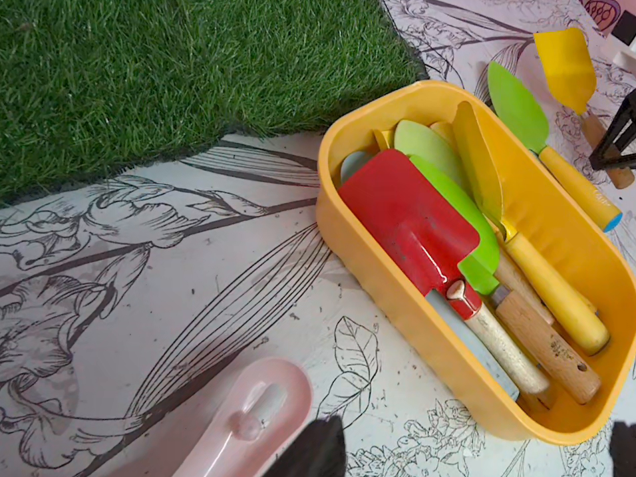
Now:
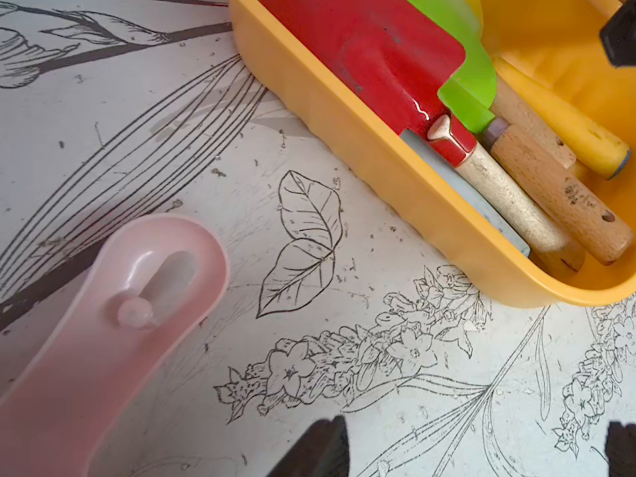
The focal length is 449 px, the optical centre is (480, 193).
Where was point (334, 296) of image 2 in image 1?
[368, 420]
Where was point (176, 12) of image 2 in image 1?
[274, 191]
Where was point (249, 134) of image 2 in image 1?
[317, 286]
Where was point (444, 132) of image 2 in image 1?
[459, 294]
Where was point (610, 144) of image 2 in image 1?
[582, 308]
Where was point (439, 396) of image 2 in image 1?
out of view
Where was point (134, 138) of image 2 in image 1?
[240, 287]
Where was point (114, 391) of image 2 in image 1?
out of view
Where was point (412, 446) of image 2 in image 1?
out of view
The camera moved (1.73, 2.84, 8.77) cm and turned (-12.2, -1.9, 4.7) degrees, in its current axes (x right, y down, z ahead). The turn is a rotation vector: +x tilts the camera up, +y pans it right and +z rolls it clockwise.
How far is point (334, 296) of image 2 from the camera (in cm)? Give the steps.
In image 1: (368, 420)
Lens distortion: small, but non-square pixels can throw off triangulation
Depth by eye ≈ 20.5 cm
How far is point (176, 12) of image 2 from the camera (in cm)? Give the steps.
In image 1: (274, 191)
Lens distortion: small, but non-square pixels can throw off triangulation
Depth by eye ≈ 22.6 cm
